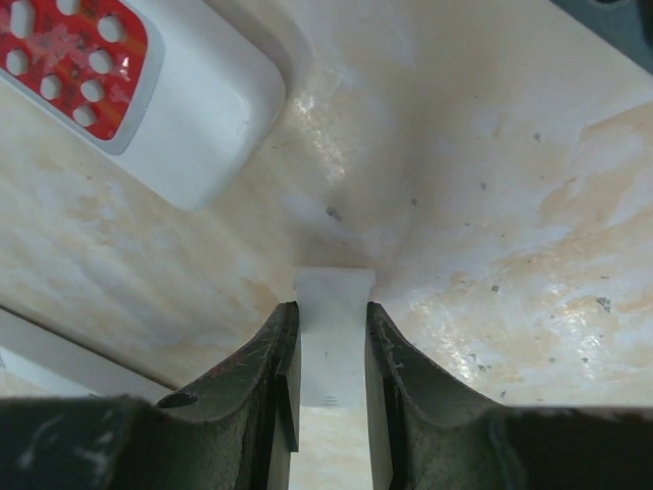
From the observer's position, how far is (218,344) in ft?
0.69

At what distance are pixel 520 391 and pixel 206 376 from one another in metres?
0.13

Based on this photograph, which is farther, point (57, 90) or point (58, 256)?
point (58, 256)

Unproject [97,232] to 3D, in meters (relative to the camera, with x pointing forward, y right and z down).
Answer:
(0.182, -0.093, -0.005)

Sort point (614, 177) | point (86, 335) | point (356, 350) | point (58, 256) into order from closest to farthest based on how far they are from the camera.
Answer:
1. point (614, 177)
2. point (356, 350)
3. point (58, 256)
4. point (86, 335)

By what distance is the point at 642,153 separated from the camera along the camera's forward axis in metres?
0.10

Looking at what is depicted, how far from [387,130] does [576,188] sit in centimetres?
4.9

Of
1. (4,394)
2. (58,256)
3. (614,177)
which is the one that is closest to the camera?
(614,177)

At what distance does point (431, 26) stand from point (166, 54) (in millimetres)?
58

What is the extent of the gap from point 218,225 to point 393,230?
0.06 m

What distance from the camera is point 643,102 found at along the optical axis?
89 millimetres

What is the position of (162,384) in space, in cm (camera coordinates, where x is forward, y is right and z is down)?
(26.5, -9.7, 8.3)

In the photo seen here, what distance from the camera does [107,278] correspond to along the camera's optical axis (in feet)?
0.67

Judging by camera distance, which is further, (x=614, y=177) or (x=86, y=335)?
(x=86, y=335)

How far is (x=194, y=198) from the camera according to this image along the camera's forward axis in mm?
128

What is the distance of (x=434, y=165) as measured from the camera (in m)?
0.11

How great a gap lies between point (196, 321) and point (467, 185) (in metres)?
0.14

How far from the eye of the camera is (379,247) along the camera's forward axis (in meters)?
0.14

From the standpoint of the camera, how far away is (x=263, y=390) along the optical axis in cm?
7.9

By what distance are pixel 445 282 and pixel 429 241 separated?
17 millimetres

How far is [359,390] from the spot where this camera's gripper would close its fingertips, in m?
0.04

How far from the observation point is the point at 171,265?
0.18 m

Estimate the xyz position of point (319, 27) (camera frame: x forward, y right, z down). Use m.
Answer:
(0.101, -0.001, -0.050)

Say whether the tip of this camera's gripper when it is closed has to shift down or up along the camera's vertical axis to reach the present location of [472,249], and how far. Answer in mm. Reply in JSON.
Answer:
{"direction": "up", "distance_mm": 20}

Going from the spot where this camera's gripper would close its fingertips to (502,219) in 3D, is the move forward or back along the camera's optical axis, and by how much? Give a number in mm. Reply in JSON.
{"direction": "back", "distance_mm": 31}

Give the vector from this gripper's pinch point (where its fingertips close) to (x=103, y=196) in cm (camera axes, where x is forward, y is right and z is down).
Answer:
(1.7, -8.4, -3.9)
